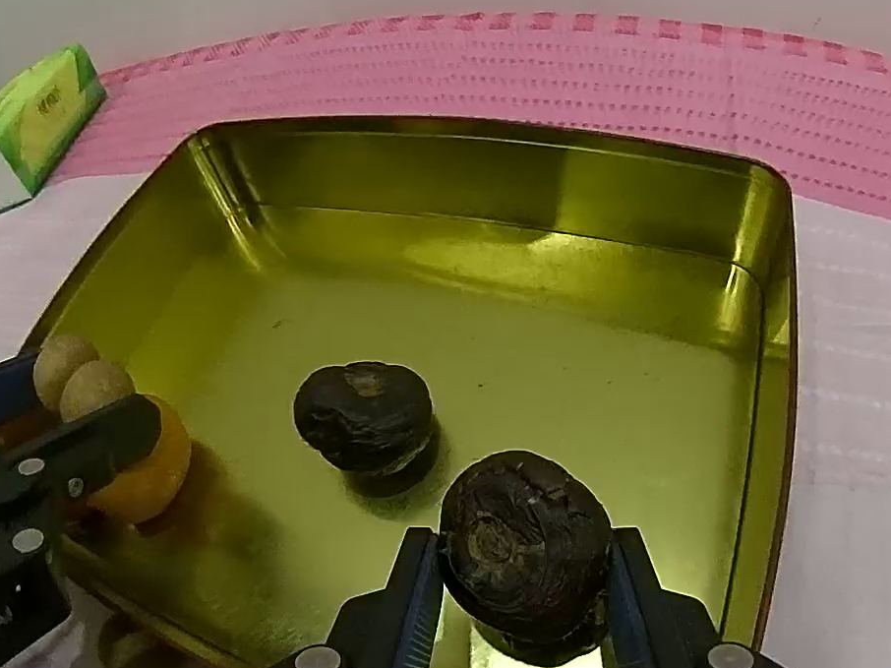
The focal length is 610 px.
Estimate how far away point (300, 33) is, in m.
0.357
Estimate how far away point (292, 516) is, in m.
0.175
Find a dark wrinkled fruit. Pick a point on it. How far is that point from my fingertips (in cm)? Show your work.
Where the fingertips would meet: pixel (524, 557), depth ≈ 12.9 cm
Dark wrinkled fruit: pixel (525, 545), depth ≈ 10.7 cm
Ahead = object depth − fingertip depth = 10.7 − 12.9 = -2.2 cm
Right of the fingertips ≈ 0.0 cm
Down from the fingertips ≈ -0.9 cm
Straight-line distance = √(ahead² + right² + down²) = √((-2.2)² + 0.0² + (-0.9)²) = 2.4 cm
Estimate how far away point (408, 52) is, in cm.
32.0
